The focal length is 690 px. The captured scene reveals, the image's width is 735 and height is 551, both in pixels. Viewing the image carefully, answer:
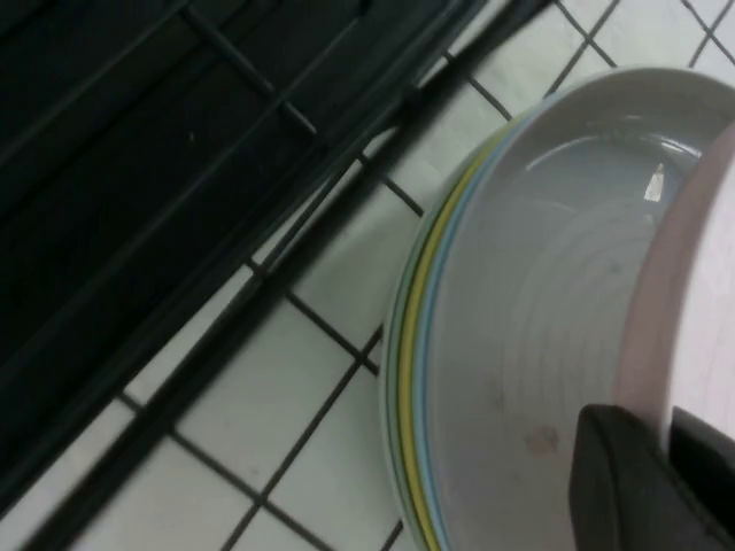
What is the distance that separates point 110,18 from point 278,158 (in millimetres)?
54

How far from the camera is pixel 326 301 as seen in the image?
193 mm

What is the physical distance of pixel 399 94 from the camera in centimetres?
21.5

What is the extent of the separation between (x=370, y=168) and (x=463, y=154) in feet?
0.116

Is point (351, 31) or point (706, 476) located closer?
point (706, 476)

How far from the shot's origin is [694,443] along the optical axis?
3.84 inches

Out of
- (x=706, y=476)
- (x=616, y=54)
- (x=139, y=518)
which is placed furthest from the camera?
(x=616, y=54)

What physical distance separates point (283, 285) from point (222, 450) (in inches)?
1.83

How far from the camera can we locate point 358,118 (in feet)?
0.680

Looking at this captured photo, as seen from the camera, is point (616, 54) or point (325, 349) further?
point (616, 54)

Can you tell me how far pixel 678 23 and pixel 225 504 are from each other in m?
0.250

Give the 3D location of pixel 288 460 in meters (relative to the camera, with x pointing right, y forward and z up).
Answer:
(-0.019, 0.188, -0.048)

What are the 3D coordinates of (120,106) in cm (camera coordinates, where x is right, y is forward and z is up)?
(-6.0, 17.5, 4.5)

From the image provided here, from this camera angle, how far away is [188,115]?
0.601 ft

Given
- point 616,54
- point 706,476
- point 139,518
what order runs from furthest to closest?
1. point 616,54
2. point 139,518
3. point 706,476

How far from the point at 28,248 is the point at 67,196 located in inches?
0.60

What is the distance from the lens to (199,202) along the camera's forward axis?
0.598 ft

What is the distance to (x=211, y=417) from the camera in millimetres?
180

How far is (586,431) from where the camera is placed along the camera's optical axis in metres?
0.106

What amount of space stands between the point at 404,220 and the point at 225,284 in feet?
0.195

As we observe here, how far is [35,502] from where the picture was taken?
0.160m

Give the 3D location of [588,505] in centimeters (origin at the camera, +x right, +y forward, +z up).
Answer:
(2.8, 8.6, -2.7)
